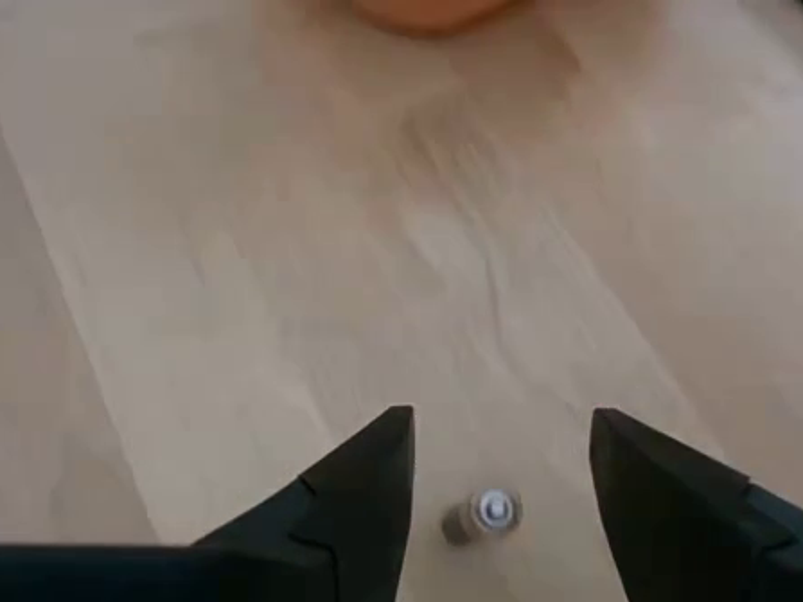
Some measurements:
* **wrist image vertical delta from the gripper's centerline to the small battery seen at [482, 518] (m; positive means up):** -0.015
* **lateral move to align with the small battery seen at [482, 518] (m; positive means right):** -0.005
